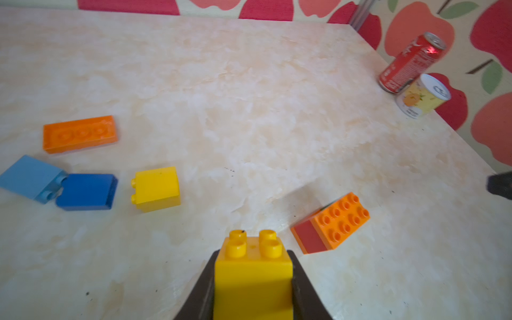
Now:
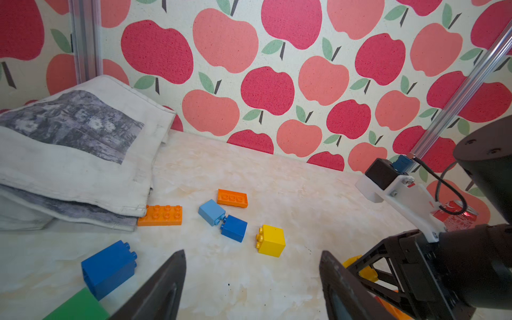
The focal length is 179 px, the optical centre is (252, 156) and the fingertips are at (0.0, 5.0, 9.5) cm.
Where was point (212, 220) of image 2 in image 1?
[35, 197]
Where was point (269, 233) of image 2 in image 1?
[145, 187]
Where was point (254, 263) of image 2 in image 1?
[135, 234]
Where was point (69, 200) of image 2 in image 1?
out of view
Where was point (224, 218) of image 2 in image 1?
[62, 185]
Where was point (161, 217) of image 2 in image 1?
out of view
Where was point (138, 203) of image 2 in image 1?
out of view
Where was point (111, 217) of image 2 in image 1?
out of view
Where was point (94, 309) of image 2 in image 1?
out of view
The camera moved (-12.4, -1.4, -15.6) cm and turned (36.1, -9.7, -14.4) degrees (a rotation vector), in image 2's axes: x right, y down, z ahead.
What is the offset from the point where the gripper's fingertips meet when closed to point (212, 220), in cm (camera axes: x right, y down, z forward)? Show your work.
In image 1: (35, 197)
Lens distortion: small
With the camera's turn undone = (35, 197) rotated by (-36.1, 9.7, 14.4) degrees = (36, 262)
Parallax in x = 36 − 212 = -176 px
Pixels from centre = 36 − 252 = -216 px
Depth = (focal length × move right − pixels from centre × move ahead) / parallax = (179 × (-12.4) − (-216) × (-15.6)) / (-176) = (-2219.6 − 3369.6) / (-176) = -5589.2 / (-176) = 31.8 cm
Right of the camera ≈ -7.0 cm
Down from the camera ≈ 10.7 cm
From the fingertips = (right, down, depth) − fingertips = (-7.0, 10.7, 31.8) − (0.0, 5.0, 9.5) = (-7.0, 5.7, 22.3) cm
Would the fingertips close on that exact spot? no
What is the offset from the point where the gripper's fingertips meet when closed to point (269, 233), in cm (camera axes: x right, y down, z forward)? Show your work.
In image 1: (145, 187)
Lens distortion: small
With the camera's turn undone = (145, 187) rotated by (-36.1, 9.7, 14.4) degrees = (136, 290)
Parallax in x = 136 − 269 = -133 px
Pixels from centre = 136 − 252 = -116 px
Depth = (focal length × move right − pixels from centre × move ahead) / parallax = (179 × (-12.4) − (-116) × (-15.6)) / (-133) = (-2219.6 − 1809.6) / (-133) = -4029.2 / (-133) = 30.3 cm
Right of the camera ≈ 2.9 cm
Down from the camera ≈ 12.2 cm
From the fingertips = (right, down, depth) − fingertips = (2.9, 12.2, 30.3) − (0.0, 5.0, 9.5) = (2.9, 7.2, 20.8) cm
Would the fingertips close on that exact spot? no
